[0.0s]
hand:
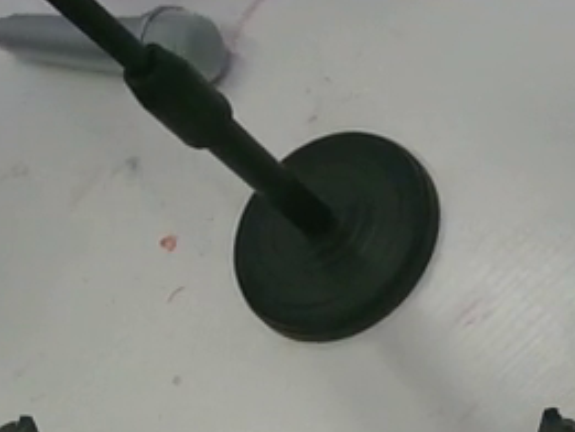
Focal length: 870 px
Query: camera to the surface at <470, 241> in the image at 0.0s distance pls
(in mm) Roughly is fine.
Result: approximately 394 mm
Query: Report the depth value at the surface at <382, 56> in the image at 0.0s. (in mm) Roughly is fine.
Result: approximately 478 mm
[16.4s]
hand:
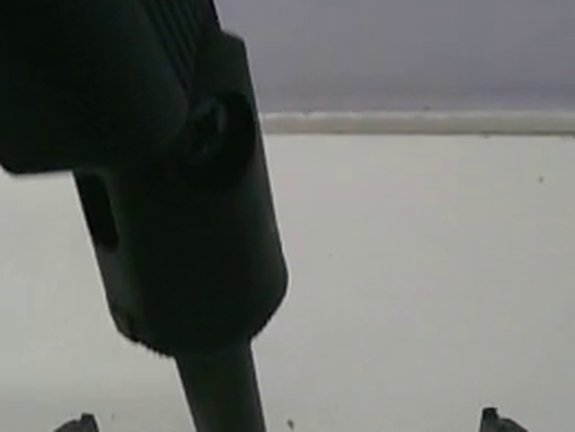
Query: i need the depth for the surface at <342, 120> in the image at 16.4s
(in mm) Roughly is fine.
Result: approximately 498 mm
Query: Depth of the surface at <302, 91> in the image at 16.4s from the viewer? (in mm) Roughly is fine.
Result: approximately 510 mm
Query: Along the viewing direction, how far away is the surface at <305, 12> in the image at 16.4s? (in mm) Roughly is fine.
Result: approximately 477 mm
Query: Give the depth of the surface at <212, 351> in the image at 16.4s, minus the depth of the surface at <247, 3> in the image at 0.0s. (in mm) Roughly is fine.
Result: -448 mm
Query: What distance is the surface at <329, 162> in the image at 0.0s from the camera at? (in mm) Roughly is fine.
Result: approximately 443 mm
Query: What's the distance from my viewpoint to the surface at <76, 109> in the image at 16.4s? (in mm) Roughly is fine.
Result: approximately 80 mm
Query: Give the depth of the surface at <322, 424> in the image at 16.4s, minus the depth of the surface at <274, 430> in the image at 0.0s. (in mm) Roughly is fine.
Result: -62 mm
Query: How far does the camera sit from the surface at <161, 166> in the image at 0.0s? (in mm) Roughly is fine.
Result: approximately 535 mm
